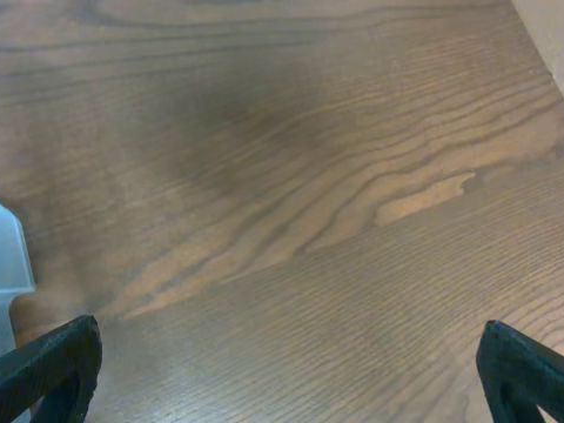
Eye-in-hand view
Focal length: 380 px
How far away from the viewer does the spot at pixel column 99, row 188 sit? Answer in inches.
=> Its depth is about 12.2 inches.
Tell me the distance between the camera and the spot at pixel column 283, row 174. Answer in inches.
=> Roughly 13.4 inches.
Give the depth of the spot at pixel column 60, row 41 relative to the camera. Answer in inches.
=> 13.1 inches.
